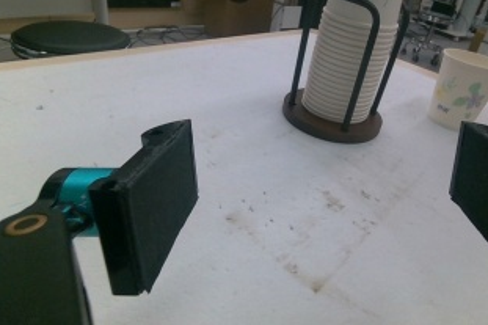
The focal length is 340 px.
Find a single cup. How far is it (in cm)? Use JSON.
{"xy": [471, 85], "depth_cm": 37.4}
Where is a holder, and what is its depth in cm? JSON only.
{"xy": [335, 134], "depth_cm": 32.5}
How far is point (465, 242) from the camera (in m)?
0.240
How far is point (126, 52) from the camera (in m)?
0.433
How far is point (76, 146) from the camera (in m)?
0.256
